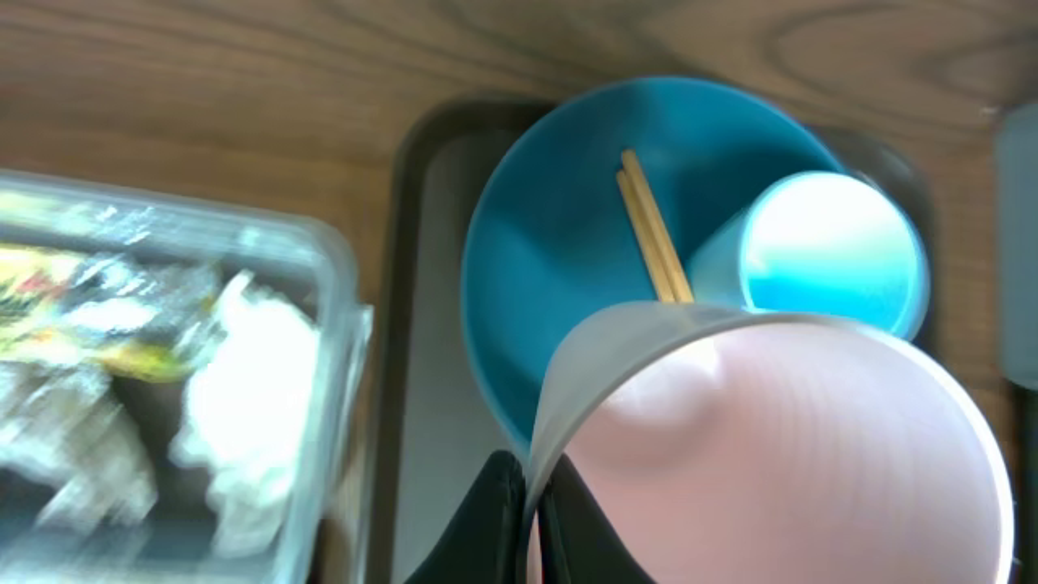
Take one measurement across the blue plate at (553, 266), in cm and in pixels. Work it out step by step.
Real span ≈ 17.4 cm
Edges: (466, 343), (749, 95)
Span in pixels = sqrt((749 - 466)^2 + (343 - 95)^2) = 376 px
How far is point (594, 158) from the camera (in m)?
0.271
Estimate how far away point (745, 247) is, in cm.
19.8
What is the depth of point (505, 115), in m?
0.286
